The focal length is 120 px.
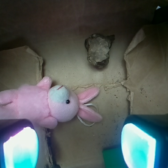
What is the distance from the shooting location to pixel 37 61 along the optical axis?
14.0 cm

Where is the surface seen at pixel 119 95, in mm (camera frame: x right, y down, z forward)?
(45, 14, 150)

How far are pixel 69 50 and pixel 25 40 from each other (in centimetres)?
5.8

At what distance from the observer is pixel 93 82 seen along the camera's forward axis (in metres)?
0.147

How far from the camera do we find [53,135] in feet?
0.448

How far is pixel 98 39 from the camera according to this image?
0.457ft

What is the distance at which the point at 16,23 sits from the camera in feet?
0.391

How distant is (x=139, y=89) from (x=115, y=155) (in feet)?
0.281

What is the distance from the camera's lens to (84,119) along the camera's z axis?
0.445ft

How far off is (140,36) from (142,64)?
34mm

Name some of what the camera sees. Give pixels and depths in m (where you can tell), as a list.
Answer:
- pink plush bunny [44,103]
- green block [112,157]: 0.134 m
- rock [98,50]: 0.139 m

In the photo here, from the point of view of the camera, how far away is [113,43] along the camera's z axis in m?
0.153

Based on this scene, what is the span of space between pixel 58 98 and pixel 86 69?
60mm

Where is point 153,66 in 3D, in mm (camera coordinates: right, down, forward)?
(88, -21, 148)

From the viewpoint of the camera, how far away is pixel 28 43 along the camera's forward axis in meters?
0.141
